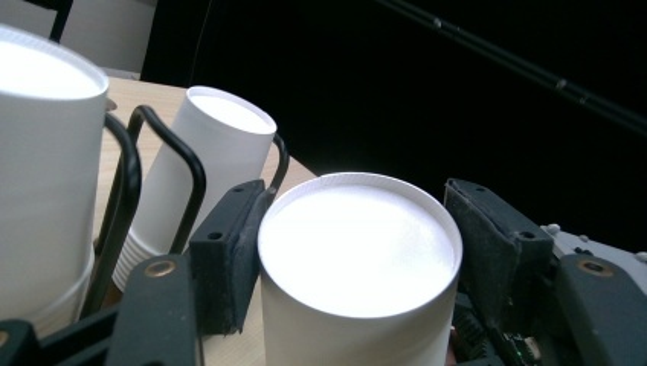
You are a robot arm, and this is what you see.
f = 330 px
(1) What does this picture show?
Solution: A black gripper is around an upside-down white paper cup, with more white cups and black wire loops to the left on a light wood surface.
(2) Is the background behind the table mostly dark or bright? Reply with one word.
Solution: Dark
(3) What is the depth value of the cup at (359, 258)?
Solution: About 3.3 inches
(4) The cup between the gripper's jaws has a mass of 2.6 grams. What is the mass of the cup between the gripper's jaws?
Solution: The cup between the jaws has a mass of 2.6 grams.
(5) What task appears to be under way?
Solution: The gripper seems to be picking up or placing a white paper cup.
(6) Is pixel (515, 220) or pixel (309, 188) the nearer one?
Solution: Pixel (515, 220)
